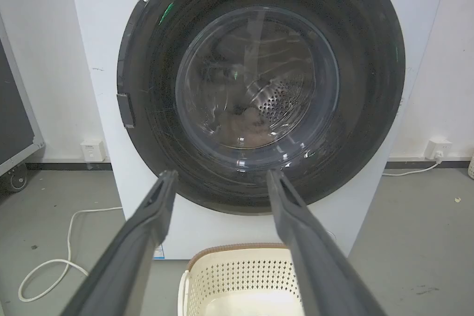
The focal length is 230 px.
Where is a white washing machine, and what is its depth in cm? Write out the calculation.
Position in the image: (247, 86)
Endpoints: (103, 129), (397, 129)
Span in pixels = 397 - 103 = 294 px
True span ≈ 59.8 cm
Distance = focal length × true span / span in pixels = 230 × 59.8 / 294 = 46.8 cm
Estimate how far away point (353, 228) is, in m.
0.594
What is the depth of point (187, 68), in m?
0.422
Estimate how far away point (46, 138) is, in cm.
107.3
